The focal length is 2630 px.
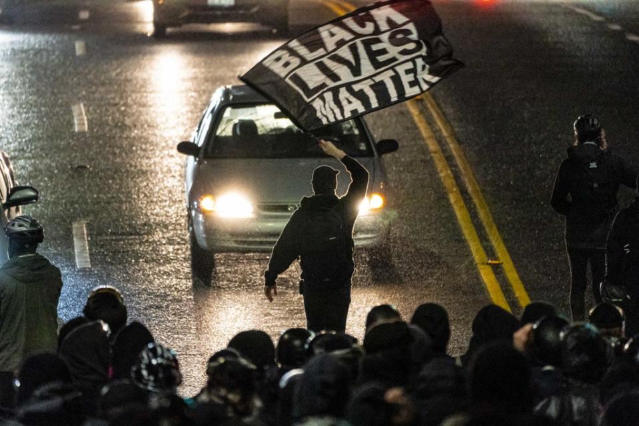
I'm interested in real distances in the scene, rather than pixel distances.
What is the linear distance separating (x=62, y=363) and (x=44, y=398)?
3.47 ft

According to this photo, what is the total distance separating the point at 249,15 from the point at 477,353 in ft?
131

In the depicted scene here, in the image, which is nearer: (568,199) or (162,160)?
(568,199)

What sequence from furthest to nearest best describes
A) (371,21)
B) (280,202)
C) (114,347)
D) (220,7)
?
(220,7) > (280,202) > (371,21) > (114,347)

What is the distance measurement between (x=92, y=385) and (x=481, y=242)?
15.3 meters

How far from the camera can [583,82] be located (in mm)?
42625

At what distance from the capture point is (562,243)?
28.0 meters

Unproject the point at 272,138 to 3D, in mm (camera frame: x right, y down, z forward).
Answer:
(-495, -782, 27516)

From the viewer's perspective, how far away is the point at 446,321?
13.6 metres

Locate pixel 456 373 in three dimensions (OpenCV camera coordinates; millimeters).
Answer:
(581, 677, 11117)

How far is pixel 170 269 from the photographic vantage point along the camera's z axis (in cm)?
2637

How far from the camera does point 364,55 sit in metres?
18.0

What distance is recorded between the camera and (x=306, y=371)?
10828mm

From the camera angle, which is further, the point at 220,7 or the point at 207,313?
the point at 220,7

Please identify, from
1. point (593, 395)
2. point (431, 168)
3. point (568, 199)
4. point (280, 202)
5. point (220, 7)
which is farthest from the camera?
point (220, 7)

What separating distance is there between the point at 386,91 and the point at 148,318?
6.27 meters

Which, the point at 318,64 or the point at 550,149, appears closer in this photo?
the point at 318,64

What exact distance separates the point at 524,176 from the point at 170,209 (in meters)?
5.11

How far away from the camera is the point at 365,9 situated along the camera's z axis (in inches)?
714

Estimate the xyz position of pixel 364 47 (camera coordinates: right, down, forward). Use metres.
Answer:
(0.31, -1.14, 18.03)

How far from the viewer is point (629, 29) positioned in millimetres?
50500

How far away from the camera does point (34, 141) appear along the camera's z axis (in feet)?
121

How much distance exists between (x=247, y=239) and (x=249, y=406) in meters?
14.7
